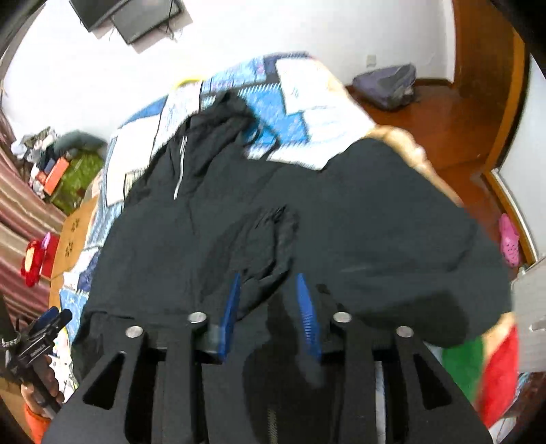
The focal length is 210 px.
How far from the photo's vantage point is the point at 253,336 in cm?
16.5

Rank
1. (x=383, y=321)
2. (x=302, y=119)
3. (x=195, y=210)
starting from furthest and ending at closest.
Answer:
(x=302, y=119), (x=195, y=210), (x=383, y=321)

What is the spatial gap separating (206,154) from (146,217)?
14.4 cm

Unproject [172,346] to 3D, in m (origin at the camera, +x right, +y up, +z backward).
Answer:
(-0.031, -0.040, -0.056)

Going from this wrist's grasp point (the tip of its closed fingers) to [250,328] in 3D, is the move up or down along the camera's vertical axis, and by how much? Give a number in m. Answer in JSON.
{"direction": "down", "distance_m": 0.054}

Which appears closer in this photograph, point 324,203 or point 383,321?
point 383,321

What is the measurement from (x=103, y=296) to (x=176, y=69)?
4.477 feet

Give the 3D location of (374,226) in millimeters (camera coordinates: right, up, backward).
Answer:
(91, 0, -162)

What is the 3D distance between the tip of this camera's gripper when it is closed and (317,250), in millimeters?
74

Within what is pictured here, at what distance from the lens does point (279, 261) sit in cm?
19.9

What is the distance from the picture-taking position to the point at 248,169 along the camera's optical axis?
29.2cm

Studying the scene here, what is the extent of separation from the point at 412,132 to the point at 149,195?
1.288 m

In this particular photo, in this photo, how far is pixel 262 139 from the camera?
37.8 centimetres

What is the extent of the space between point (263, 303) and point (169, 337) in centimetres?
12.9

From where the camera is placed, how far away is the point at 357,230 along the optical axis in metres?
0.171

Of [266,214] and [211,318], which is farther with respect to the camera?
[266,214]

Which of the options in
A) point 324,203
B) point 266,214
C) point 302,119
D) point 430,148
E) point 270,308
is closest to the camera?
point 270,308

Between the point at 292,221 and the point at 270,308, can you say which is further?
the point at 292,221

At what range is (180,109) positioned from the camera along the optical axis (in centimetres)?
52.2

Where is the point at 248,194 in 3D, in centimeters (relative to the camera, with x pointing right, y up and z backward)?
(-2.3, 4.1, -27.2)

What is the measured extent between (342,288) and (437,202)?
0.392ft

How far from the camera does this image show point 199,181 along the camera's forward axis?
0.308 meters

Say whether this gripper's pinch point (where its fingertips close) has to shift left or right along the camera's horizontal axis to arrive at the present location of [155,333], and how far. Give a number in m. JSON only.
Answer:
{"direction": "left", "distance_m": 0.043}

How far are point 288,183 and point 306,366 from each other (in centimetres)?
20.5

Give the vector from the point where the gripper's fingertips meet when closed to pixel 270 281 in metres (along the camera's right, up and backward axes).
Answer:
(0.002, -0.014, -0.058)

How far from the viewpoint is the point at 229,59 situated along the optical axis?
997mm

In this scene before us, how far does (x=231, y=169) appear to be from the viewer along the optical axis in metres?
0.301
